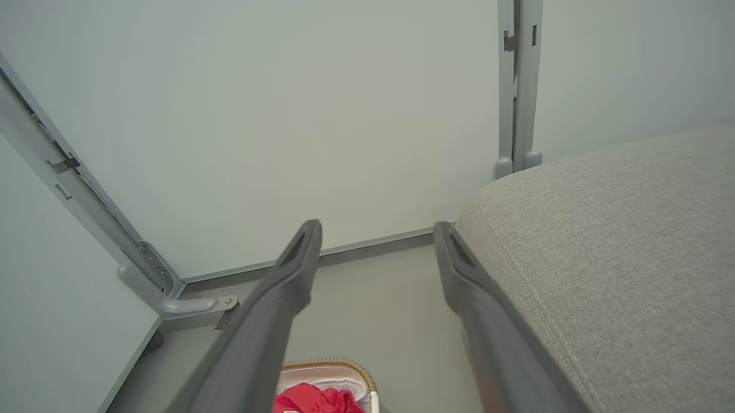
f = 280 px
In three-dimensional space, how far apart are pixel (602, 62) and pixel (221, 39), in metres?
0.758 metres
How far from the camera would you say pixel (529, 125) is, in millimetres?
626 millimetres
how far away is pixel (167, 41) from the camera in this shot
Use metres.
0.515 metres
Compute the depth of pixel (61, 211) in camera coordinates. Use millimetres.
545 millimetres
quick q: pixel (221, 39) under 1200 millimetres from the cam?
yes
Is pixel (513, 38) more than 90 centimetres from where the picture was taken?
no
